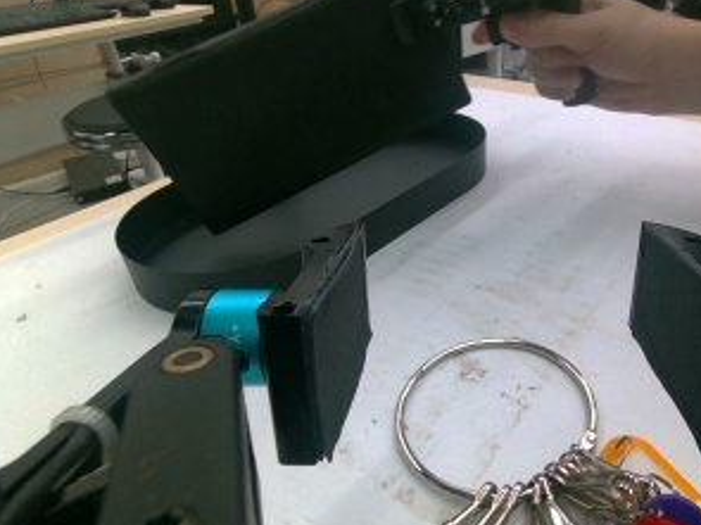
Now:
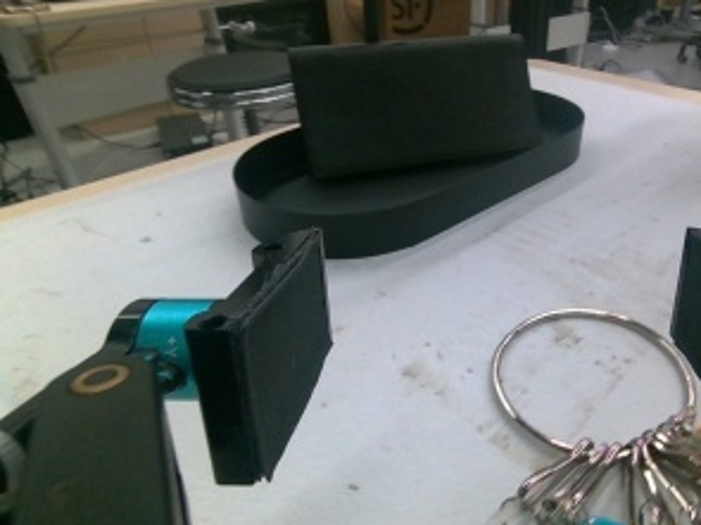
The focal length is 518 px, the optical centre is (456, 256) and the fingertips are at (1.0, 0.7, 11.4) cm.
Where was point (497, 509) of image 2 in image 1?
out of view
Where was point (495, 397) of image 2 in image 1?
[399, 448]
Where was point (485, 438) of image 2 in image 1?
[390, 495]
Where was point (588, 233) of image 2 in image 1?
[493, 256]
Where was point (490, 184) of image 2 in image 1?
[392, 215]
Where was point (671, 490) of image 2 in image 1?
out of view
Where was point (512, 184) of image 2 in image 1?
[417, 211]
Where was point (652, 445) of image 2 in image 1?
[553, 479]
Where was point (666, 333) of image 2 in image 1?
[570, 353]
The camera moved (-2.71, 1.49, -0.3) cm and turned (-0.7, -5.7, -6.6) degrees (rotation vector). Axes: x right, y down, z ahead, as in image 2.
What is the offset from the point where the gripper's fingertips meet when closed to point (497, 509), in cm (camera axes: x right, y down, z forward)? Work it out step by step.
In image 1: out of view, so can't triangulate
Depth ≈ 17.6 cm
Right of the camera = (x - centre x) * depth / focal length = (497 - 456) * 17.6 / 518 = 1.4 cm
Down from the camera = (y - centre y) * depth / focal length = (509 - 256) * 17.6 / 518 = 8.6 cm
Offset = (right, down, depth) - fingertips = (1.4, 8.6, 17.6) - (1.0, 0.7, 11.4) = (0.4, 7.9, 6.2) cm
Between the fingers? no
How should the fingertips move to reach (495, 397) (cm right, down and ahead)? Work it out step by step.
In image 1: (399, 448)
Lens distortion: small
Without the rotation = (399, 448) rotated by (0.7, 5.7, 6.6) degrees = (430, 435)
Parallax in x = 430 - 495 = -65 px
Pixels from centre = 430 - 456 = -26 px
Depth = (focal length * move right - pixels from centre * move ahead) / parallax = (518 * (-2.71) - (-26) * (-0.3)) / (-65) = (-1403.78 - 7.8) / (-65) = -1411.58 / (-65) = 21.7 cm
Right of the camera = (x - centre x) * depth / focal length = (495 - 456) * 21.7 / 518 = 1.6 cm
Down from the camera = (y - centre y) * depth / focal length = (397 - 256) * 21.7 / 518 = 5.9 cm
Offset = (right, down, depth) - fingertips = (1.6, 5.9, 21.7) - (1.0, 0.7, 11.4) = (0.6, 5.2, 10.3) cm
Between the fingers? no
